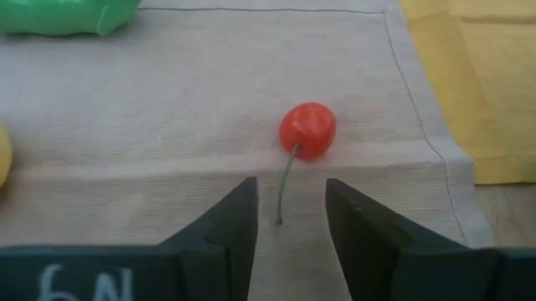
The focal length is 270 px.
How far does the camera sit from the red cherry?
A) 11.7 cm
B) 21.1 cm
A)
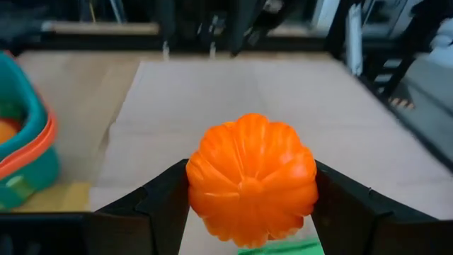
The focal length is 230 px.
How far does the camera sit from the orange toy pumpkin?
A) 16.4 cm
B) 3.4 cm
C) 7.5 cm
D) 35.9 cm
C)
